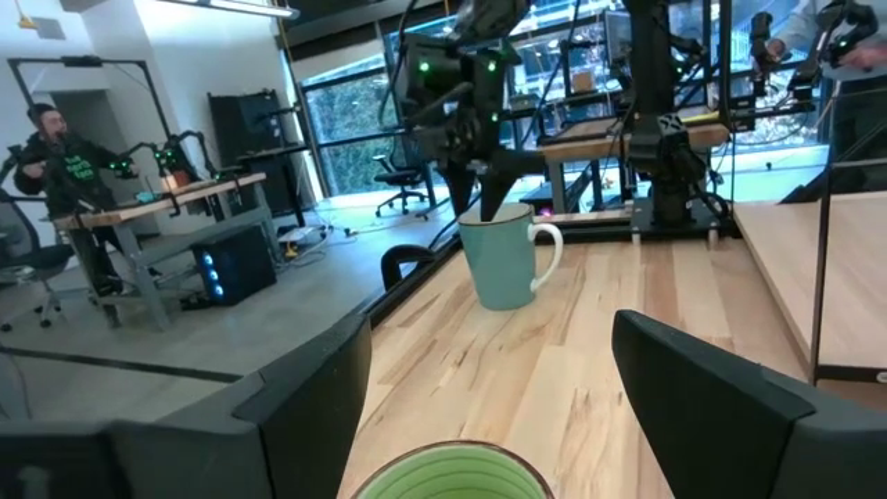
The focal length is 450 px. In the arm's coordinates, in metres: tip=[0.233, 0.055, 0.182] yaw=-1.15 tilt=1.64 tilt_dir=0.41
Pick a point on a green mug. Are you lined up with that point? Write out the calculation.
Green mug: pixel (463, 469)
Where the gripper would land if it went straight down: below the picture
Offset right in the picture ≈ -0.019 m
Offset up in the picture ≈ 0.069 m
Picture right, in the arm's axes = (cos(yaw), sin(yaw)) = (cos(-1.15), sin(-1.15)) = (0.408, -0.913)
Picture up, in the arm's axes = (-sin(yaw), cos(yaw)) = (0.913, 0.408)
Move = offset right * picture right + offset up * picture up = -0.019 * (0.408, -0.913) + 0.069 * (0.913, 0.408) = (0.055, 0.045) m
Goal = tip + move = (0.233, 0.055) + (0.055, 0.045) = (0.288, 0.100) m
Distance to move = sqrt(0.055^2 + 0.045^2) = 0.071 m
Lined up (within 0.02 m)? 0.071 >= 0.02, so no
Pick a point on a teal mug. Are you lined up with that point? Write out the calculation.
Teal mug: pixel (496, 240)
Where the gripper would land if it went straight down: below the picture
Offset right in the picture ≈ 0.034 m
Offset up in the picture ≈ 0.409 m
Picture right, in the arm's axes = (cos(yaw), sin(yaw)) = (cos(-1.15), sin(-1.15)) = (0.408, -0.913)
Picture up, in the arm's axes = (-sin(yaw), cos(yaw)) = (0.913, 0.408)
Move = offset right * picture right + offset up * picture up = 0.034 * (0.408, -0.913) + 0.409 * (0.913, 0.408) = (0.387, 0.136) m
Goal = tip + move = (0.233, 0.055) + (0.387, 0.136) = (0.620, 0.191) m
Distance to move = sqrt(0.387^2 + 0.136^2) = 0.410 m
Lined up (within 0.02 m)? 0.410 >= 0.02, so no
